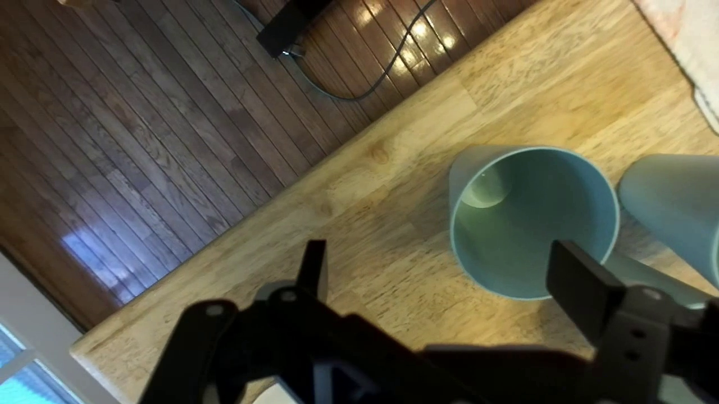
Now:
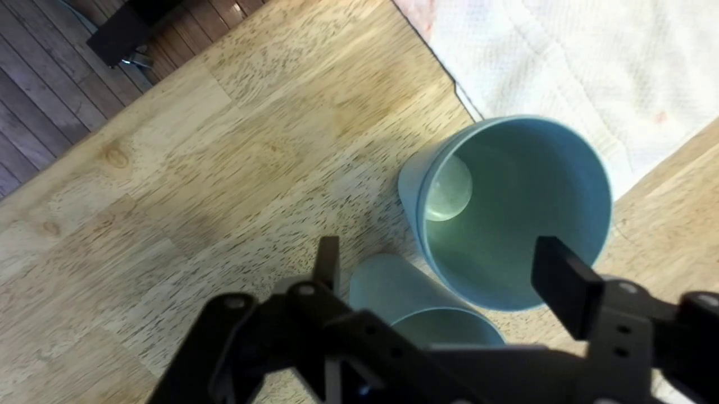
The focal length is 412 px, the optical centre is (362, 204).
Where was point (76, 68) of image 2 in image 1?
[242, 59]
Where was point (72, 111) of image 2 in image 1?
[237, 98]
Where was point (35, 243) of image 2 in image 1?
[313, 221]
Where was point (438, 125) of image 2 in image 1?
[669, 129]
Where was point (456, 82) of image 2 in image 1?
[695, 86]
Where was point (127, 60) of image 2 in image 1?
[286, 52]
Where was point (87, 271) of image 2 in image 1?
[347, 245]
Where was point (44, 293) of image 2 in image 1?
hidden
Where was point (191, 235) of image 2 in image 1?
[429, 221]
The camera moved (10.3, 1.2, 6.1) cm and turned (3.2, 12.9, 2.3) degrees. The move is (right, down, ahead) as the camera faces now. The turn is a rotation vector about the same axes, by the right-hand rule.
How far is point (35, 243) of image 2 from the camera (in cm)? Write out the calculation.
Match in image 1: (313, 221)
Lens distortion: small
Corrected for the turn = (313, 221) rotated by (-3.2, -12.9, -2.3) degrees = (215, 250)
Shift in x = 215 − 35 = 180 px
Pixels from centre = 215 − 362 = -147 px
Depth = (focal length × move right − pixels from centre × move ahead) ÷ shift = (412 × 10.3 − (-147) × 6.1) ÷ 180 = (4243.6 − (-896.7)) ÷ 180 = 5140.3 ÷ 180 = 28.6 cm
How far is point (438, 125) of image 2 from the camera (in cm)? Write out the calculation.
Match in image 1: (669, 129)
Lens distortion: small
Corrected for the turn = (669, 129) rotated by (-3.2, -12.9, -2.3) degrees = (540, 151)
Shift in x = 540 − 438 = 102 px
Pixels from centre = 540 − 362 = 178 px
Depth = (focal length × move right − pixels from centre × move ahead) ÷ shift = (412 × 10.3 − 178 × 6.1) ÷ 102 = (4243.6 − 1085.8) ÷ 102 = 3157.8 ÷ 102 = 31.0 cm
